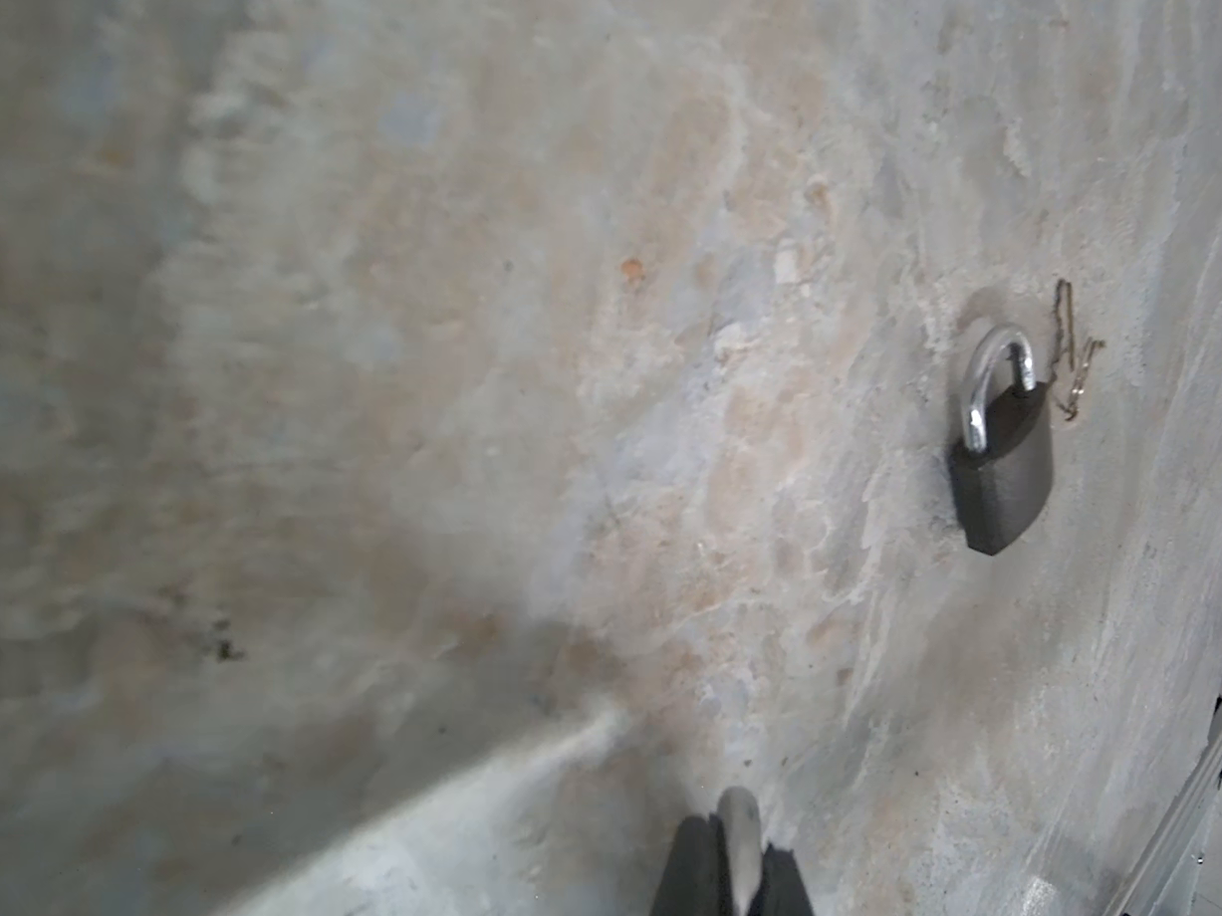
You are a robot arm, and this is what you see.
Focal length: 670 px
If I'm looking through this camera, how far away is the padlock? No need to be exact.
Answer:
15 cm
